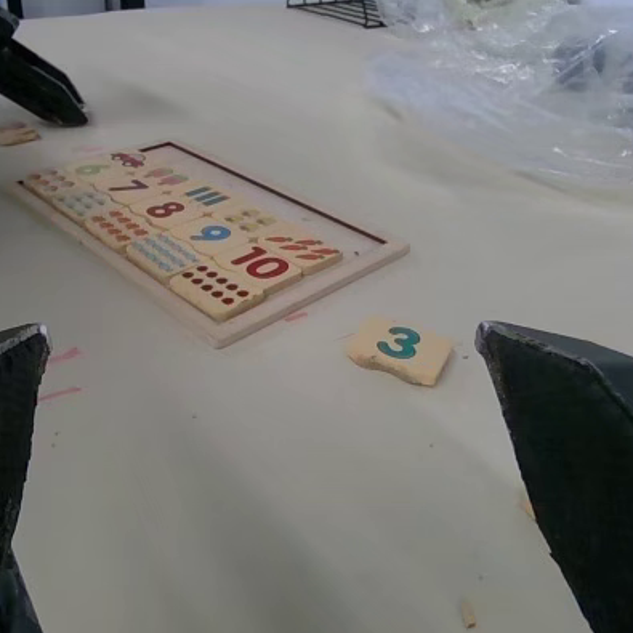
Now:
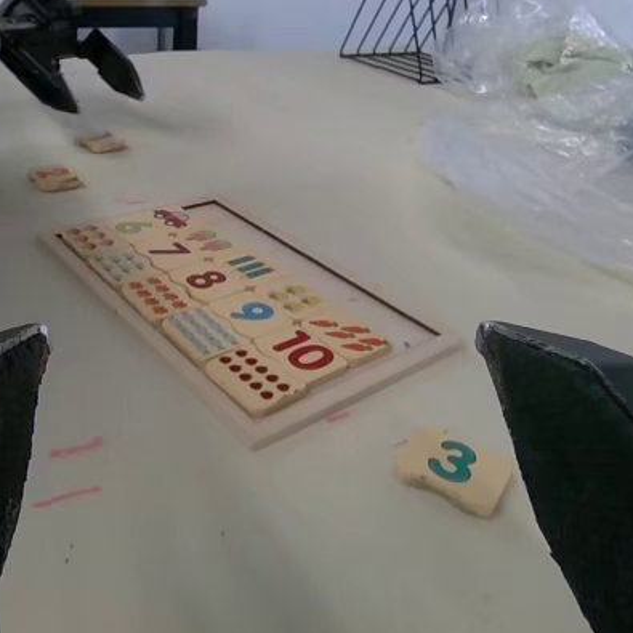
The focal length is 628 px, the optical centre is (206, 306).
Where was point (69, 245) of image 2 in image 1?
[31, 190]
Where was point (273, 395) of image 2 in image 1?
[233, 300]
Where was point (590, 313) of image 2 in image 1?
[525, 216]
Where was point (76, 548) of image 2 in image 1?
[60, 438]
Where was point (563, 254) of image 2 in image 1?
[500, 168]
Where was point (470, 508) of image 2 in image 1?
[415, 380]
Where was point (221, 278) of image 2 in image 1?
[180, 207]
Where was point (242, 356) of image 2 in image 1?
[203, 271]
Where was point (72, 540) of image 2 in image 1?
[56, 432]
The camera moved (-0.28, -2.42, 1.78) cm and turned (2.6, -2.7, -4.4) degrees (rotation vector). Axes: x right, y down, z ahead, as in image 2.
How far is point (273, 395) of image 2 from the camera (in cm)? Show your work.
Same point in image 1: (233, 300)
Lens distortion: small
Corrected for the turn = (233, 300) rotated by (-2.6, 2.7, 4.4) degrees = (262, 332)
Shift in y = 332 - 395 = -63 px
Pixels from centre = 332 - 306 = 26 px
Depth = (focal length × move down - pixels from centre × move ahead) / shift = (628 × (-2.42) - 26 × 1.78) / (-63) = (-1519.76 - 46.28) / (-63) = -1566.04 / (-63) = 24.9 cm
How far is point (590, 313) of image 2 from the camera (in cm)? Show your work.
Same point in image 1: (525, 216)
Lens distortion: small
Corrected for the turn = (525, 216) rotated by (-2.6, 2.7, 4.4) degrees = (567, 269)
Shift in y = 269 - 313 = -44 px
Pixels from centre = 269 - 306 = -37 px
Depth = (focal length × move down - pixels from centre × move ahead) / shift = (628 × (-2.42) - (-37) × 1.78) / (-44) = (-1519.76 - (-65.86)) / (-44) = -1453.9 / (-44) = 33.0 cm
